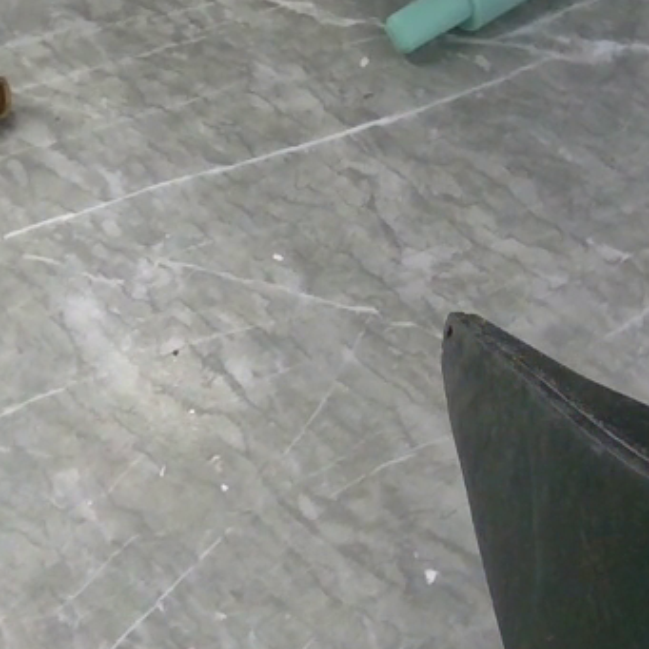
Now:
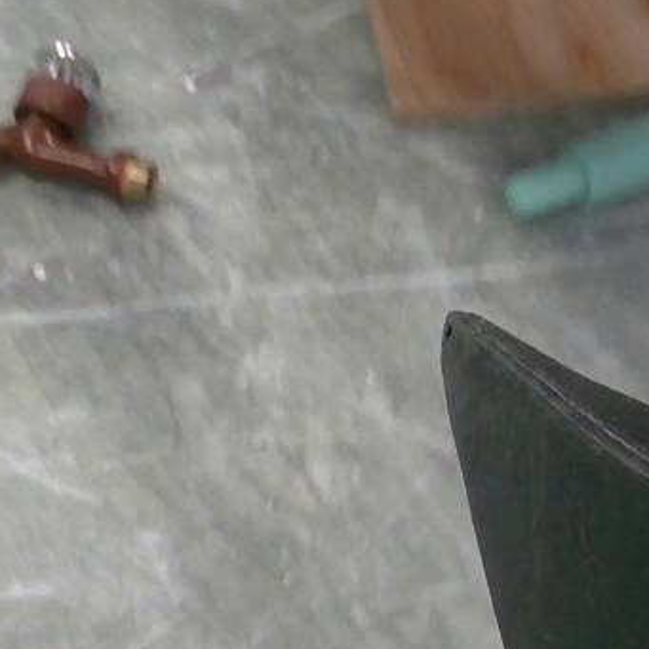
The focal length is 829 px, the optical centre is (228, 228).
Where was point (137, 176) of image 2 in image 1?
out of view
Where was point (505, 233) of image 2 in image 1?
[395, 73]
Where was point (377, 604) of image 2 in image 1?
[325, 491]
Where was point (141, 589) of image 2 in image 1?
[69, 532]
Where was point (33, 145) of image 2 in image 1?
out of view
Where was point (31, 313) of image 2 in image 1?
out of view
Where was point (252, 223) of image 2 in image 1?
[122, 119]
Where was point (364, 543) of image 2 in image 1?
[300, 430]
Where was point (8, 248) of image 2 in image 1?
out of view
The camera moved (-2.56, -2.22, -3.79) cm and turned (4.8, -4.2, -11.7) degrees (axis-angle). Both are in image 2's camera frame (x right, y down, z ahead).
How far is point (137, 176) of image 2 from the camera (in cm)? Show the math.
Match in image 1: out of view, so can't triangulate
Depth ≈ 42.2 cm
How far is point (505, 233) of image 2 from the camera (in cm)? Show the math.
Match in image 1: (395, 73)
Lens distortion: small
Without the rotation = (395, 73) rotated by (-4.8, 4.2, 11.7) degrees = (478, 185)
Parallax in y = 185 − 233 = -48 px
Pixels from centre = 185 − 228 = -43 px
Depth = (focal length × move down − pixels from centre × move ahead) ÷ parallax = (829 × (-2.22) − (-43) × (-3.79)) ÷ (-48) = (-1840.38 − 162.97) ÷ (-48) = -2003.35 ÷ (-48) = 41.7 cm
